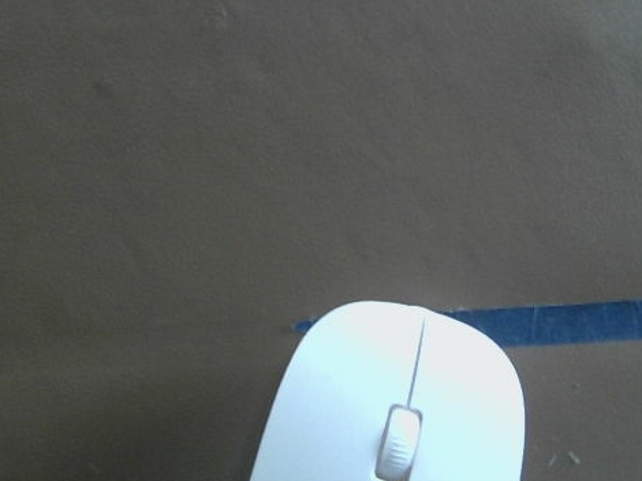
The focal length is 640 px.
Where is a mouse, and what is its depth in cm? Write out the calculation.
Pixel: (389, 429)
Opposite edges: (269, 411), (523, 411)
Size in pixels = 523 - 269 = 254 px
Real size ≈ 5.4 cm
Depth = focal length * real size / size in pixels = 640 * 5.4 / 254 = 13.6 cm
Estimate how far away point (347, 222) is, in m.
0.155
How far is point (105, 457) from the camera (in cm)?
15.6
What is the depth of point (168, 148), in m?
0.154
